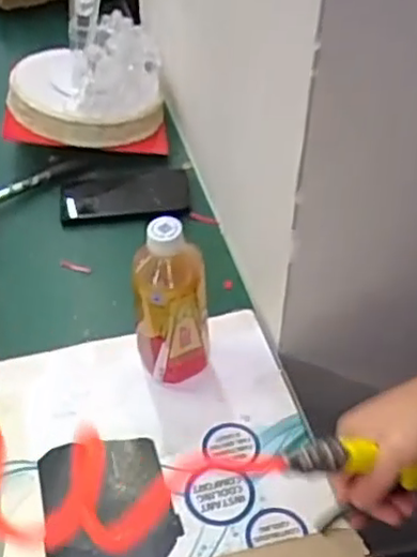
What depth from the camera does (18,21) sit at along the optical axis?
1293mm

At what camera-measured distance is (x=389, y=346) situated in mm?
795

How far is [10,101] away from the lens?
993 millimetres

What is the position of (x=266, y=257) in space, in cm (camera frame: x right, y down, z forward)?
(5.8, -1.7, 74.4)

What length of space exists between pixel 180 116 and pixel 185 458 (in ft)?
1.731

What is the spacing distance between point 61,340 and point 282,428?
30.8 centimetres

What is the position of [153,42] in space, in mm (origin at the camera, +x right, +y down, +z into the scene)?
(-78, -308, 1024)

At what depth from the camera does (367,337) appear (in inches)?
30.72

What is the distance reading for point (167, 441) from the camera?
0.680 meters

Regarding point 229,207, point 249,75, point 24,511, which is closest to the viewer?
point 24,511

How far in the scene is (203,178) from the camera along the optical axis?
37.00 inches

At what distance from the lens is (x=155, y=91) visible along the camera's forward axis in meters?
1.038

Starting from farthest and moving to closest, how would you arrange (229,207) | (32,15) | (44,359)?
(32,15)
(229,207)
(44,359)

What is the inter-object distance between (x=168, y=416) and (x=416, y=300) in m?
0.285

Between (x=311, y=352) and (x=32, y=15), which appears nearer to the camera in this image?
(x=311, y=352)

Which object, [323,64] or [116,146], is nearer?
[323,64]

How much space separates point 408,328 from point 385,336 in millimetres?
27

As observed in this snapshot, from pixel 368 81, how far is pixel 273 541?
15.12 inches

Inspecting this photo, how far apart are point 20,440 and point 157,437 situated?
0.138 m

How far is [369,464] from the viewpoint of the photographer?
19.81 inches

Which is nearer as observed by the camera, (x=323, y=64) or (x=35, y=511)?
(x=323, y=64)

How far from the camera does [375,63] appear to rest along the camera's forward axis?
0.604 meters

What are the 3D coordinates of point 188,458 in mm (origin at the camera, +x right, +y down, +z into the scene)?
(-19, 176, 668)
